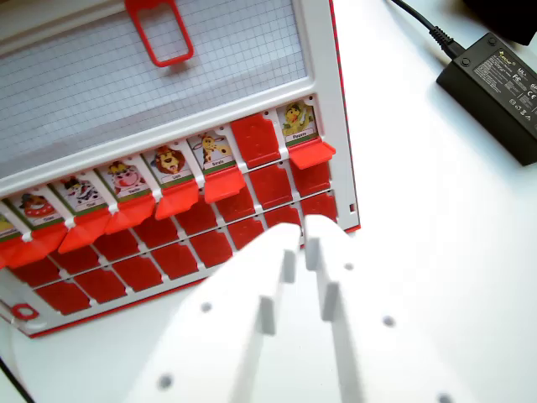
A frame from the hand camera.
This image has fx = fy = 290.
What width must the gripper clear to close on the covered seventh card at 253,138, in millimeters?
about 26 mm
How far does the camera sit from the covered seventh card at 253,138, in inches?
about 7.6 in
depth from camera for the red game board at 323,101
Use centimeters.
about 18.8 cm
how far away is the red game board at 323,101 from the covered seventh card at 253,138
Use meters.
about 0.051 m
